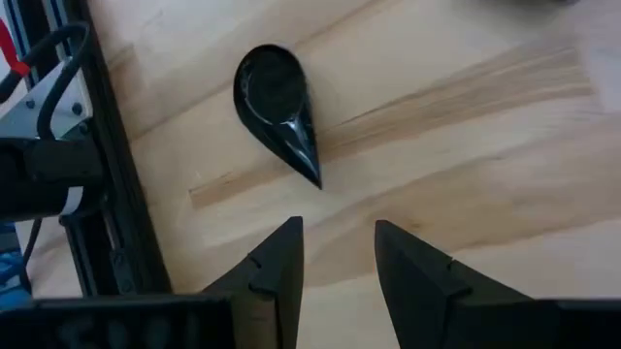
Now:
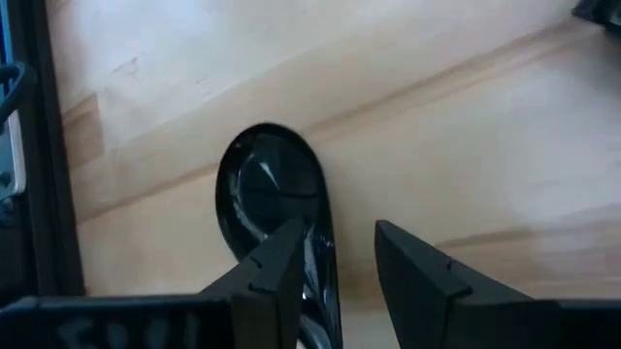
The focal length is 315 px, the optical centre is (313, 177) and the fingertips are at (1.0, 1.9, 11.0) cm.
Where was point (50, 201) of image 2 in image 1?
[110, 125]
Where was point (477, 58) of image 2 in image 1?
out of view
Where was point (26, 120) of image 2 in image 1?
[85, 66]
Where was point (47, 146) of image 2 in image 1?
[100, 86]
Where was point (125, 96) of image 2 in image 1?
[156, 42]
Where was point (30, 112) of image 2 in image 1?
[87, 60]
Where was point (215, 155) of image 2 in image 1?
[229, 75]
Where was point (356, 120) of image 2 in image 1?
[325, 36]
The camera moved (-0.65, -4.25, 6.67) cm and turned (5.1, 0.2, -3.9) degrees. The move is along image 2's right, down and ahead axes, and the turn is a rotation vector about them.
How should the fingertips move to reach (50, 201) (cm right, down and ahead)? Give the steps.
Same point in image 1: (110, 125)
Lens distortion: small
With the camera's turn undone = (110, 125) rotated by (-5.1, -0.2, 3.9) degrees = (114, 140)
Disparity in x = 114 - 50 = 64 px
Pixels from centre = 114 - 313 = -199 px
Depth = (focal length * move right - pixels from centre * move ahead) / disparity = (315 * (-0.65) - (-199) * 6.67) / 64 = (-204.75 - (-1327.33)) / 64 = 1122.58 / 64 = 17.5 cm
Right of the camera ≈ -14.8 cm
Down from the camera ≈ 1.3 cm
Offset = (right, down, depth) - fingertips = (-14.8, 1.3, 17.5) - (1.0, 1.9, 11.0) = (-15.8, -0.6, 6.5) cm
Between the fingers? no
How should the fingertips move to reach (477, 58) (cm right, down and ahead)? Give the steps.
Same point in image 1: out of view, so can't triangulate
Estimated depth ≈ 10.5 cm
Right of the camera = (x - centre x) * depth / focal length = (477 - 313) * 10.5 / 315 = 5.5 cm
Down from the camera = (y - centre y) * depth / focal length = (58 - 177) * 10.5 / 315 = -4.0 cm
Offset = (right, down, depth) - fingertips = (5.5, -4.0, 10.5) - (1.0, 1.9, 11.0) = (4.5, -5.9, -0.5) cm
Between the fingers? no
